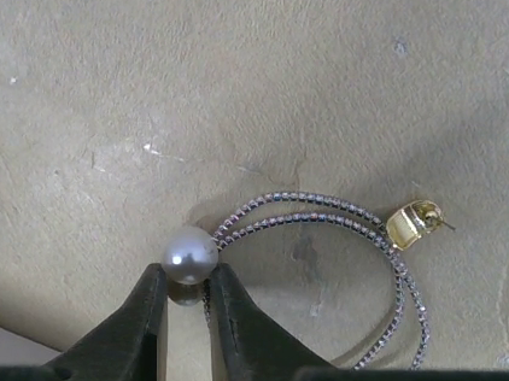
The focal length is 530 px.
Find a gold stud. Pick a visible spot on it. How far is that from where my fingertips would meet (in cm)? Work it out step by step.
Where the fingertips would meet: pixel (189, 275), depth ~ 15.0 cm
Gold stud: pixel (417, 218), depth ~ 13.4 cm
Ahead = object depth - fingertip depth = 13.4 - 15.0 = -1.6 cm
Right of the fingertips ~ 5.9 cm
Down from the fingertips ~ -1.6 cm
Straight-line distance = sqrt(ahead**2 + right**2 + down**2) = sqrt((-1.6)**2 + 5.9**2 + (-1.6)**2) = 6.3 cm
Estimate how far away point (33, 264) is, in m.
0.163
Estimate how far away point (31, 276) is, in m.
0.165
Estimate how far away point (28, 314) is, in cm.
17.1
